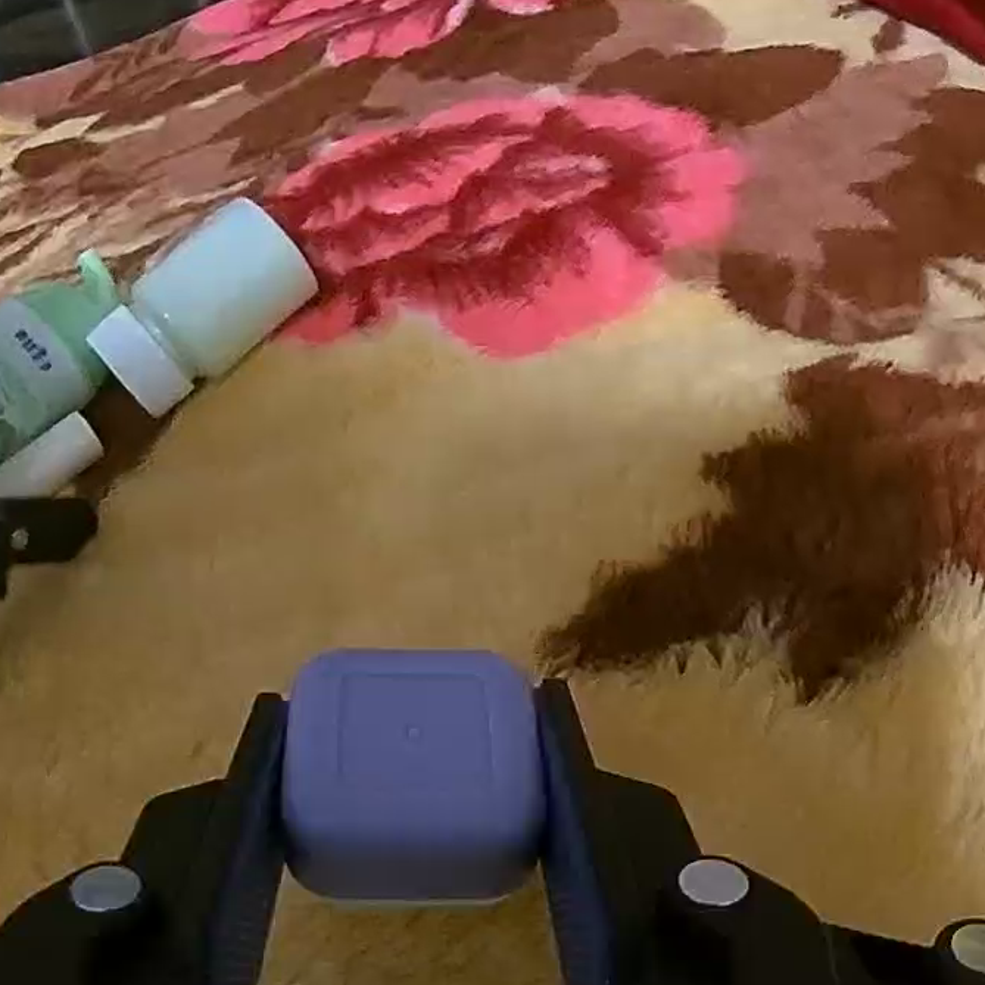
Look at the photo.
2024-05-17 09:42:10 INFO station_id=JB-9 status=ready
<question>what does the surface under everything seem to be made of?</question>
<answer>Soft, fuzzy fabric</answer>
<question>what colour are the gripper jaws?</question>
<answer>Black</answer>
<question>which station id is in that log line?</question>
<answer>JB-9</answer>
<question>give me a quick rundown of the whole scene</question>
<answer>A black two-jaw gripper is holding a rounded purple-blue box above a plush floral blanket in pink, brown and tan. Off to the left are a pale bottle with a white cap, a green container with a label and a small white cylindrical item, with part of a black object near them.</answer>
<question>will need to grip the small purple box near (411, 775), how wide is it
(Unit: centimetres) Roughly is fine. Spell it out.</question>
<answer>Three centimetres</answer>
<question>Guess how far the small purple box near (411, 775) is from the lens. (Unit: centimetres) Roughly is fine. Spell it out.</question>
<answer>Ten centimetres</answer>
